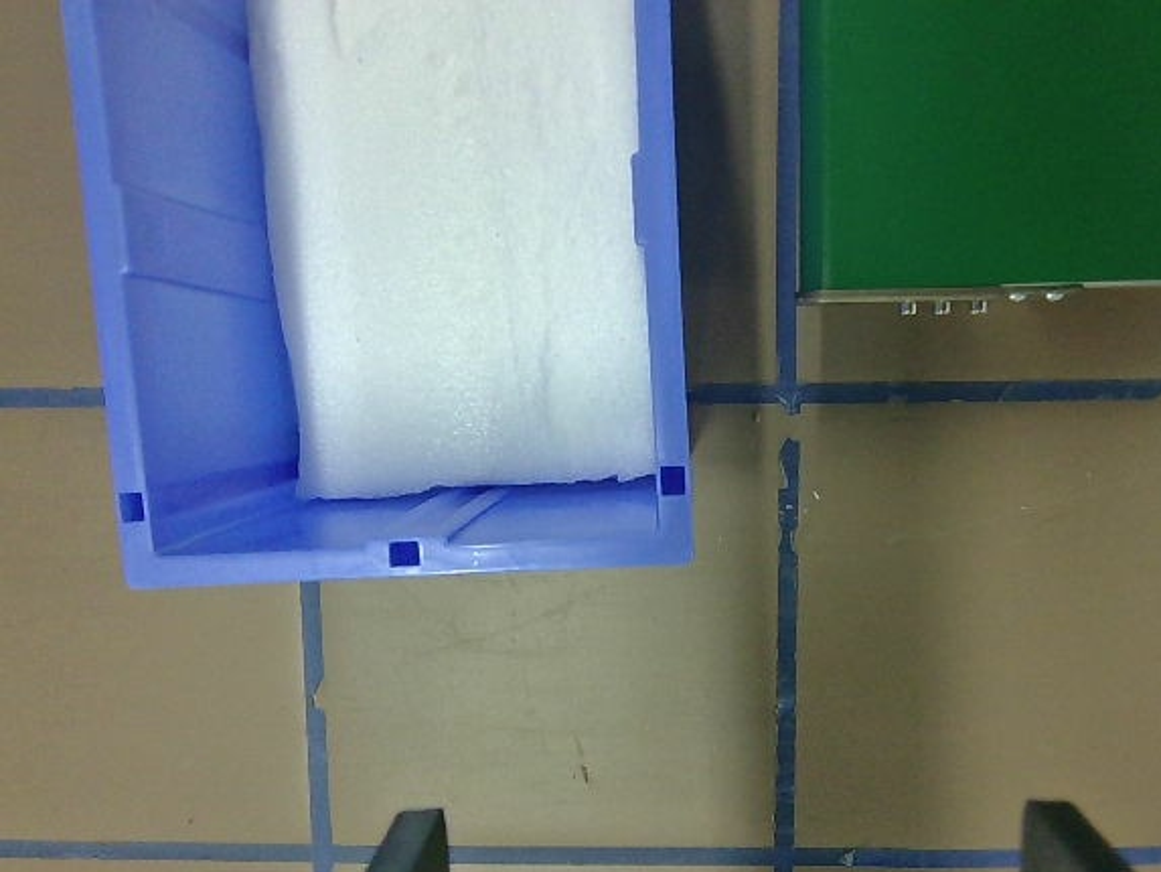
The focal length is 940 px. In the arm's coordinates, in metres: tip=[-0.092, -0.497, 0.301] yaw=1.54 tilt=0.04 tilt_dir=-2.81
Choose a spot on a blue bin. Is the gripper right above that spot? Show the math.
Blue bin: at (191, 343)
Where the gripper would land: (692, 558)
Offset right in the picture ≈ -0.189 m
Offset up in the picture ≈ 0.103 m
Picture right, in the arm's axes = (cos(yaw), sin(yaw)) = (cos(1.54), sin(1.54)) = (0.031, 1.000)
Picture up, in the arm's axes = (-sin(yaw), cos(yaw)) = (-1.000, 0.031)
Move = offset right × picture right + offset up × picture up = -0.189 × (0.031, 1.000) + 0.103 × (-1.000, 0.031) = (-0.109, -0.186) m
Goal = tip + move = (-0.092, -0.497) + (-0.109, -0.186) = (-0.201, -0.683) m
Distance to move = √((-0.109)² + (-0.186)²) = 0.216 m
Lined up (within 0.02 m)? 0.216 ≥ 0.02, so no
